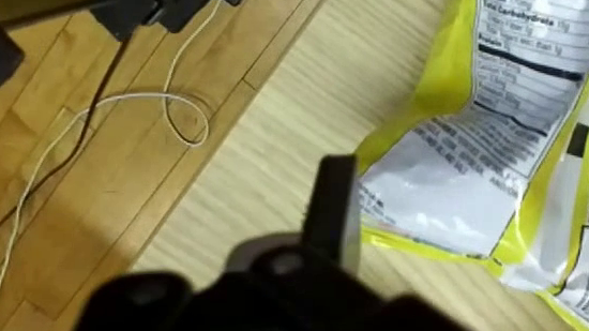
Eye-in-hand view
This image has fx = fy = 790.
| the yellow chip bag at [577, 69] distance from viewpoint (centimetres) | 22.0 |
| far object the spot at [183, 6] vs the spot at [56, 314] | spot at [56, 314] |
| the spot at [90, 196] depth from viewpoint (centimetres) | 134.2 |
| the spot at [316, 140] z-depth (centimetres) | 30.1 |
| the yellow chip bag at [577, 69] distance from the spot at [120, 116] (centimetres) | 110.7 |
